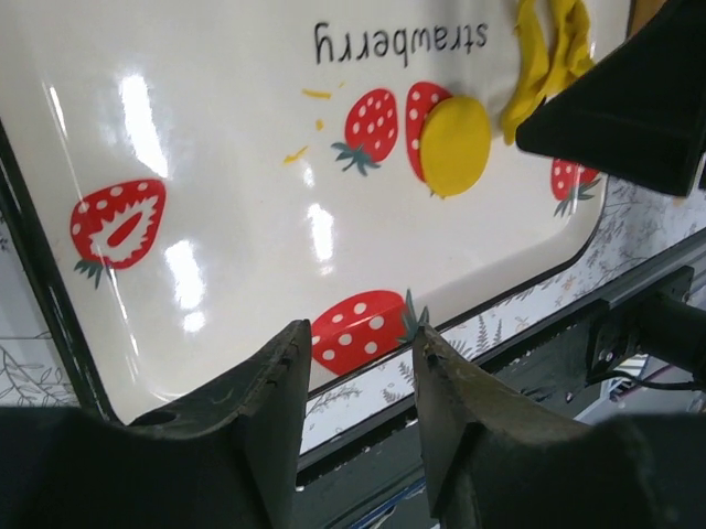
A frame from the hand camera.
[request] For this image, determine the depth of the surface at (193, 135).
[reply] 18.5 cm
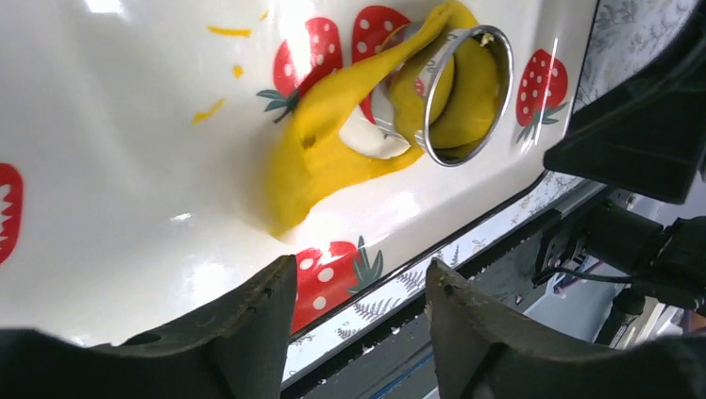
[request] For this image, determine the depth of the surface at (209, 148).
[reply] 15.1 cm
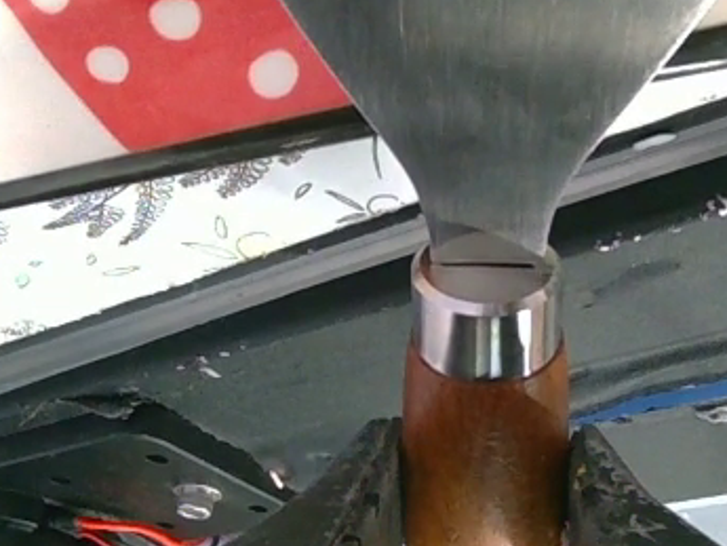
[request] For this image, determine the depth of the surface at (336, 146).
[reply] 15.5 cm
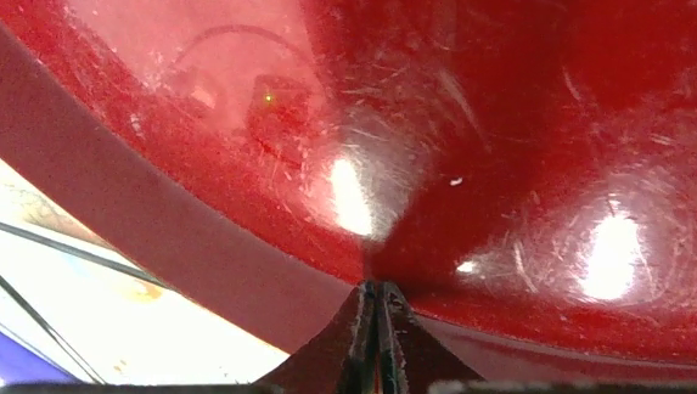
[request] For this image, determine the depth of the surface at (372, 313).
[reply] 11.5 cm
